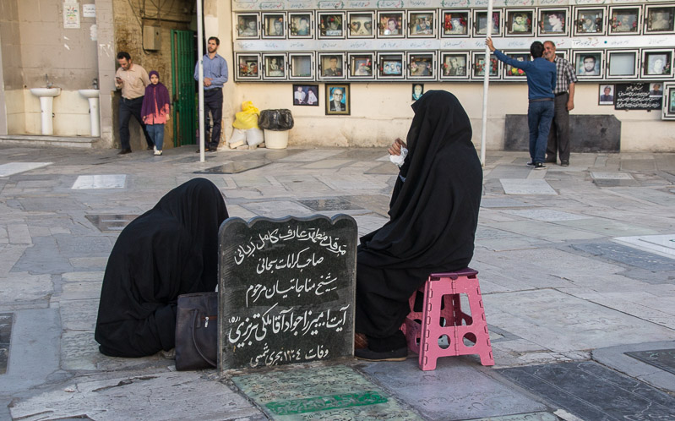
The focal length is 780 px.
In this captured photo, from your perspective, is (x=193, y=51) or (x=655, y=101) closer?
(x=655, y=101)

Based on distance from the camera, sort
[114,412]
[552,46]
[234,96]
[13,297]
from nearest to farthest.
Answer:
[114,412] → [13,297] → [552,46] → [234,96]

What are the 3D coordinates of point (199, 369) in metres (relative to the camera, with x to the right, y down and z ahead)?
(-0.75, 0.87, 4.27)

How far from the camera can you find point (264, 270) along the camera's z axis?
411 cm

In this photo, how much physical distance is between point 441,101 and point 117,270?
2.06 meters

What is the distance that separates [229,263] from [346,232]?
679 mm

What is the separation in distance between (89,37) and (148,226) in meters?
11.5

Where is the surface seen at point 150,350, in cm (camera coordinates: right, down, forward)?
(-105, 79, 442)

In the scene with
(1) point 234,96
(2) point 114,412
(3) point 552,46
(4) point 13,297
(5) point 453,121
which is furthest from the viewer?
(1) point 234,96

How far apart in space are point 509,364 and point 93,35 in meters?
12.4

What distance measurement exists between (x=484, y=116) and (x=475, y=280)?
730cm

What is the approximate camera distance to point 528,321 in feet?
16.8

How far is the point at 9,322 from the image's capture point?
199 inches

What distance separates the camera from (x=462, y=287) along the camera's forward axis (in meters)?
4.32

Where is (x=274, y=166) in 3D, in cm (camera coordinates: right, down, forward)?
(-99, -70, 1235)

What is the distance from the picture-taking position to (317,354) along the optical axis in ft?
14.2

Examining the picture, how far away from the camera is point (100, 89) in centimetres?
1420

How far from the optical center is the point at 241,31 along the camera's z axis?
14297mm

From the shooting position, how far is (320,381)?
162 inches

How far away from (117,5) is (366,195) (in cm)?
675

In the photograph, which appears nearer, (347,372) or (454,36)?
(347,372)

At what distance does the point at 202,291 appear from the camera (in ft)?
15.1

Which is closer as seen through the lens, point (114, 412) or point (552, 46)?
point (114, 412)
